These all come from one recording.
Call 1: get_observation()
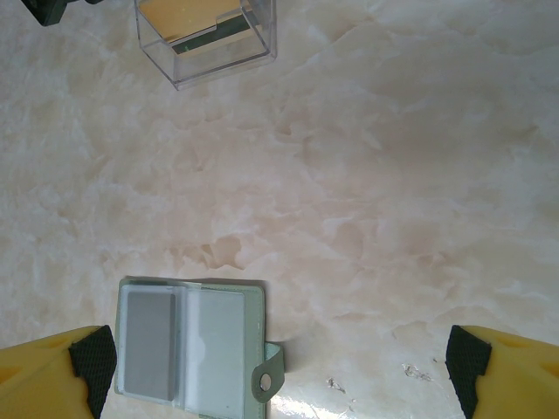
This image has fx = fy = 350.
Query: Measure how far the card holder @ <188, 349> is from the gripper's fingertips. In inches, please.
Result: 8.4 inches
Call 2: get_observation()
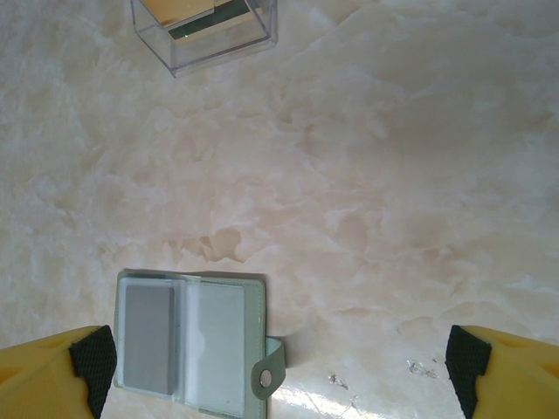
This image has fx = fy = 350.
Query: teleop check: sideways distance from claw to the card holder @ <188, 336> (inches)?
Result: Left: 2.9 inches
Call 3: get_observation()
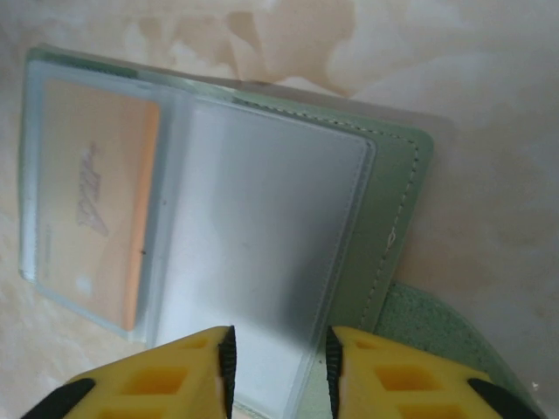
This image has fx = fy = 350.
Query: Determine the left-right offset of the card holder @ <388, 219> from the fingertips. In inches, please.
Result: Right: 1.1 inches
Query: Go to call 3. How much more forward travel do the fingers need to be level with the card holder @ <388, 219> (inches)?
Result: 0.4 inches
